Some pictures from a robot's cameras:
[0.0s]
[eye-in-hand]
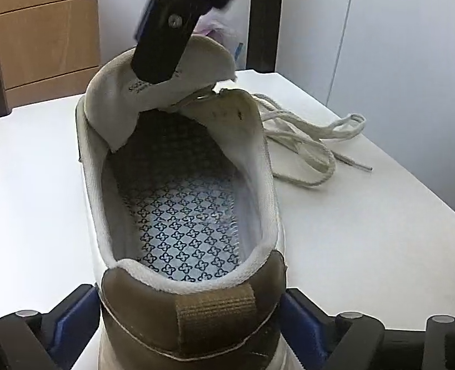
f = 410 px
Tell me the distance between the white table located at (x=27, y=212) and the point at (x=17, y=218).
8 mm
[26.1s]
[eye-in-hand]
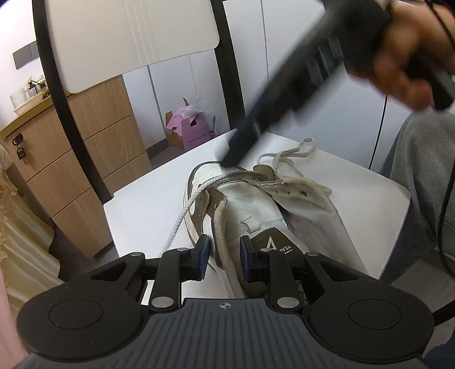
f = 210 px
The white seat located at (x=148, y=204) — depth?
299 mm
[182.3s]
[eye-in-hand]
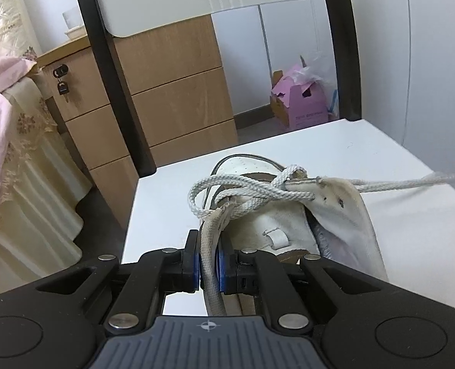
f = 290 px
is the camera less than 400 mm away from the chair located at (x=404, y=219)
Yes
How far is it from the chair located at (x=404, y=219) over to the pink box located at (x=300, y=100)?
621 mm
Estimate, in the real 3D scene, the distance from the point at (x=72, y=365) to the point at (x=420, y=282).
239 mm
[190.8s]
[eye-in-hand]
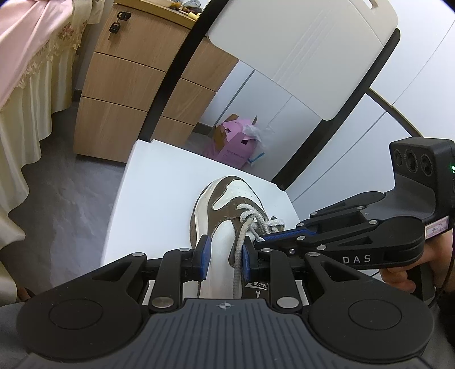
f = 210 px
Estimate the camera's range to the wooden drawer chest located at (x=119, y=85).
500 mm
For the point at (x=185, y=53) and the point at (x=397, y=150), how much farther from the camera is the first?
91 mm
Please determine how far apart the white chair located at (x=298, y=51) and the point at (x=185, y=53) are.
182 mm
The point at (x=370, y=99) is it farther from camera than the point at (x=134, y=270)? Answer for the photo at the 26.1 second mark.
Yes
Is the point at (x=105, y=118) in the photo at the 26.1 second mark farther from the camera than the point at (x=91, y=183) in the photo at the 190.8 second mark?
No
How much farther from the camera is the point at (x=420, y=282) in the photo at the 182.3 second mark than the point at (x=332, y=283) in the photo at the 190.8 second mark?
121 mm
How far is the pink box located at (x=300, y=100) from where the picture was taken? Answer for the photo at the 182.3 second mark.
792 mm
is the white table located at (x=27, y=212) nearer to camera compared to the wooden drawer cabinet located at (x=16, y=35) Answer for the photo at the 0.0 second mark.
Yes
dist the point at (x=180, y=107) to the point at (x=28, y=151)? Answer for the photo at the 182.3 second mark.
394 mm
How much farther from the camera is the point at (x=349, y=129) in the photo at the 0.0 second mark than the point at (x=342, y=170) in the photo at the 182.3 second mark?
73 mm
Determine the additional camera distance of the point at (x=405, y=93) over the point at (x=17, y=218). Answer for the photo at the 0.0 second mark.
322 mm
